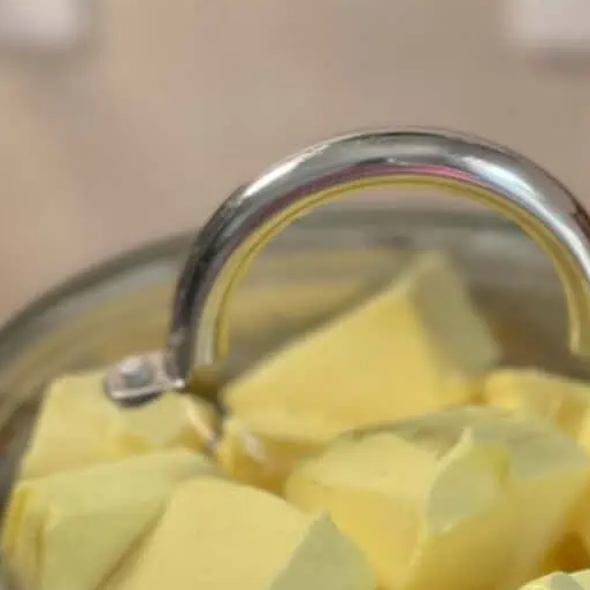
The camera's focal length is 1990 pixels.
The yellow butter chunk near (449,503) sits 38 centimetres from the camera.
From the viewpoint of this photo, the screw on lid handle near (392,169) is 38 centimetres away.
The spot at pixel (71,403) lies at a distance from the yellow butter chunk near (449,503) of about 9 centimetres.
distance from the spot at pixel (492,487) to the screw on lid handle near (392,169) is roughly 6 centimetres
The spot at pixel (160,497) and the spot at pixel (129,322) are 8 centimetres apart.
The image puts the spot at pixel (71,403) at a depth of 42 centimetres.
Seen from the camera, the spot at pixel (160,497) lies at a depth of 39 centimetres.
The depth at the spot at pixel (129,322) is 46 centimetres.
